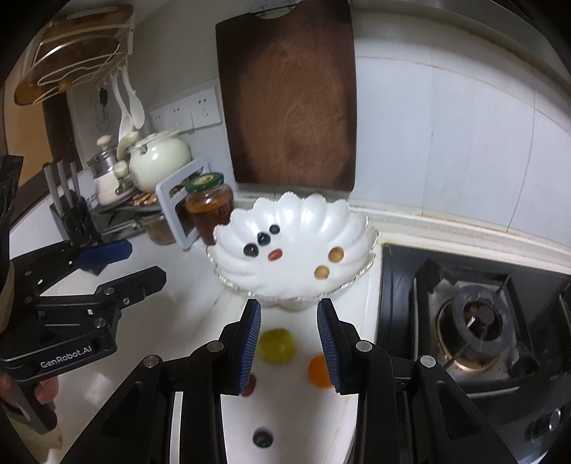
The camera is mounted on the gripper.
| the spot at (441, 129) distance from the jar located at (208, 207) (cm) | 47 |
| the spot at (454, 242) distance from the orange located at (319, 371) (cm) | 41 |
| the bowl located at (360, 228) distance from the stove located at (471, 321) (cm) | 25 |
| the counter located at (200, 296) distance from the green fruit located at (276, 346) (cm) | 19 |
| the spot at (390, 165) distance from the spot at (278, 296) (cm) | 32 |
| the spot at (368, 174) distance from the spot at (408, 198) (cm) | 10 |
